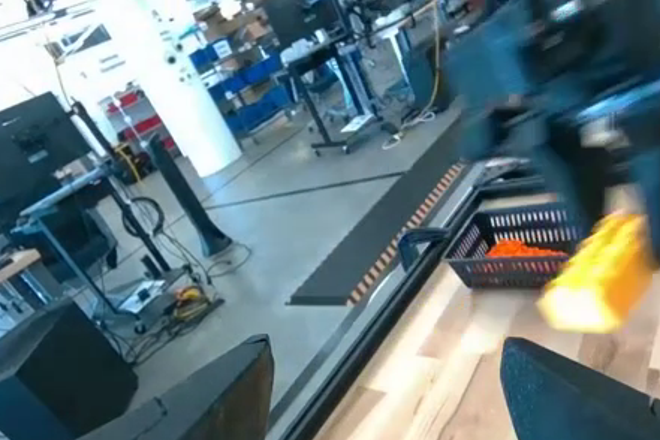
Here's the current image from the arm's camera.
### To keep the black basket seen at (532,223) in view, which half of the photo should you cover, the left or right?
left

### To centre the black basket seen at (532,223) in the frame, would a right or left pan of the camera help?
right

